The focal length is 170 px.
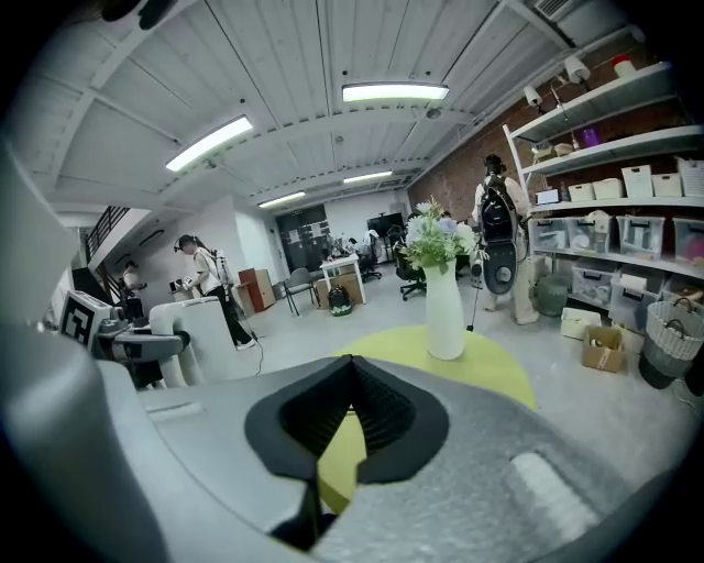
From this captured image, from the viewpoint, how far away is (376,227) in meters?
4.665

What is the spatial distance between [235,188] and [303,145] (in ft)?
6.147

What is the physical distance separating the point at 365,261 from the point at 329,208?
1950 millimetres

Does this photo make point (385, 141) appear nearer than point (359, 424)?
No

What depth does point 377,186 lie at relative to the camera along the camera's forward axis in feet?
14.576

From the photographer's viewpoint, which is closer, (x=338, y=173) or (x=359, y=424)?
(x=359, y=424)

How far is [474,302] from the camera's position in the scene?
5.612 ft

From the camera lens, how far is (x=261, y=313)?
10.410 ft

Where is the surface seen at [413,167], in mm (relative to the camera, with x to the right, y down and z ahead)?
(1536, -2881, 3699)

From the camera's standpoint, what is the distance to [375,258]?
3.943 meters

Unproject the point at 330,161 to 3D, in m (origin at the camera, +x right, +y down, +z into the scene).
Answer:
(-0.491, -2.518, 3.099)

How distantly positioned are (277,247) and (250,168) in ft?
7.970

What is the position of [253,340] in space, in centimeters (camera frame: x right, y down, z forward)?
(-135.9, 83.5, 198.8)

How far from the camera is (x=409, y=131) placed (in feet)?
7.747

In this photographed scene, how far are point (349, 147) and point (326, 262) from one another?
7.494 ft

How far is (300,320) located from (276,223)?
11.567 ft

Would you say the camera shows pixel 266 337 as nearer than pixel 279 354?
No

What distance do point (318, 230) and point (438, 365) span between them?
4700 mm

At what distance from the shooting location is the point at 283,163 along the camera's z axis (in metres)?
2.688

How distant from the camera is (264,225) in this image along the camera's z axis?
4308 millimetres

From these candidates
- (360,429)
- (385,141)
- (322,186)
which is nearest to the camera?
(360,429)

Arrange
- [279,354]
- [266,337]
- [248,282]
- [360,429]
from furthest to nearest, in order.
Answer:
[248,282] → [266,337] → [279,354] → [360,429]

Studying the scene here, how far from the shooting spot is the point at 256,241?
12.640 feet
